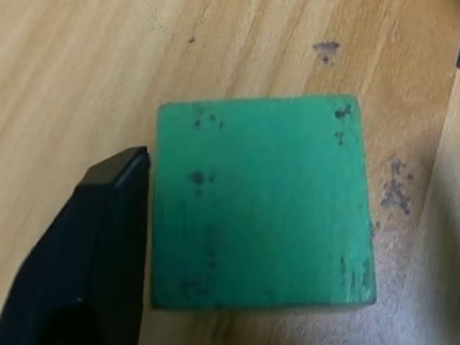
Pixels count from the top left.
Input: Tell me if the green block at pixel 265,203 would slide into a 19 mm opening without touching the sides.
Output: No.
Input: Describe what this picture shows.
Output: A scuffed green block sits on a wood-grained surface with dark smudges, and a black gripper finger is visible at the left.
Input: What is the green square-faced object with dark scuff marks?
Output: It is a green block.
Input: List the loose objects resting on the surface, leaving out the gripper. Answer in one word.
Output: Block
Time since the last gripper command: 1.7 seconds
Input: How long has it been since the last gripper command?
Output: It has been 1.7 seconds since the last gripper command.
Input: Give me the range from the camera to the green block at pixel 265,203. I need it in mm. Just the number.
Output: 113
